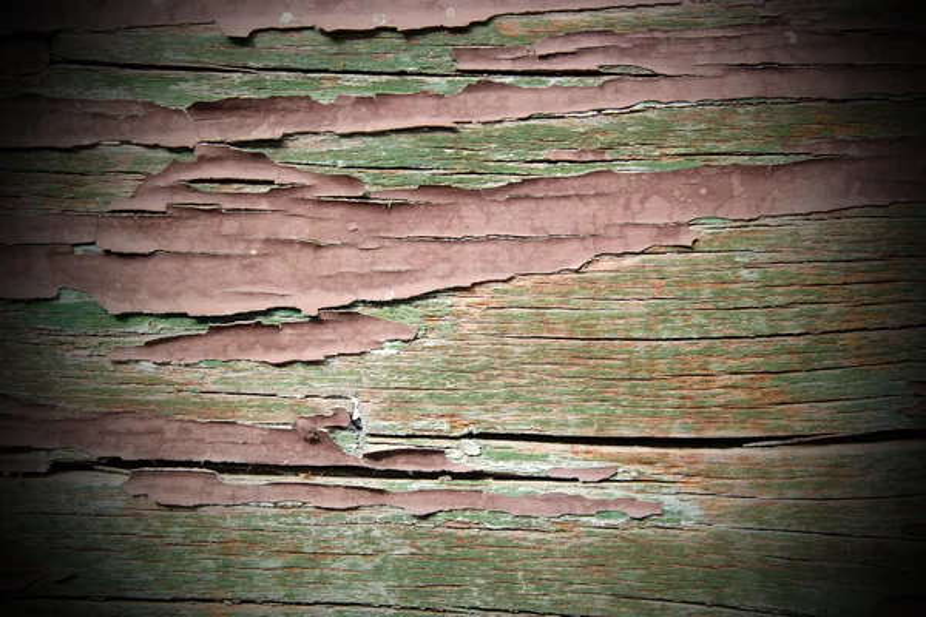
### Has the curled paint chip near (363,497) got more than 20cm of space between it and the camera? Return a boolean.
false

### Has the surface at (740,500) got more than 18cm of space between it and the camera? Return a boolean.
false

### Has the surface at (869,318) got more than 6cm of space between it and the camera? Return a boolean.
true

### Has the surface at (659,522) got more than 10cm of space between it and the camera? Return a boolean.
true

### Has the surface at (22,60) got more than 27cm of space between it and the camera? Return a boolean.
false

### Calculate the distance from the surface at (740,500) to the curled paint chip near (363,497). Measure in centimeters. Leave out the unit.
7.6

